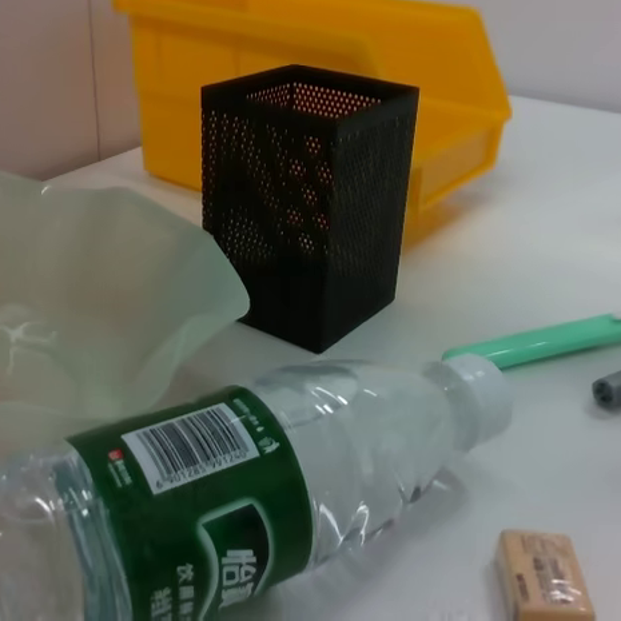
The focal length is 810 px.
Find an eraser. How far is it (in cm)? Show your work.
Position in the image: (545, 573)
Edges: (498, 574), (582, 574)
Span in pixels = 582 - 498 = 84 px
Real span: about 2.4 cm
Depth = focal length * real span / span in pixels = 810 * 2.4 / 84 = 23.1 cm
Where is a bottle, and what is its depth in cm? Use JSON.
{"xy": [233, 502], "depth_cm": 20.8}
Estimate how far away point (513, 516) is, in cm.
28.3
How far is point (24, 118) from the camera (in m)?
0.536
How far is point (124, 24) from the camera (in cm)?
58.8
